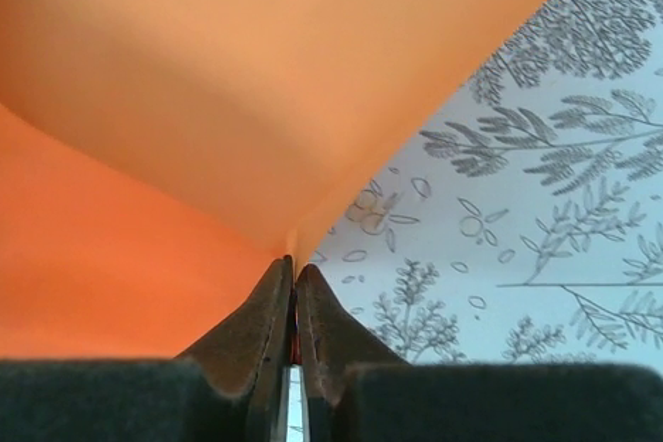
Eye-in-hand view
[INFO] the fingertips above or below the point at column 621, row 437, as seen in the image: above
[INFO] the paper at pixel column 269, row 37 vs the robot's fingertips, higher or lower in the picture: higher
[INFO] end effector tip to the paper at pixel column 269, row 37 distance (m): 0.100
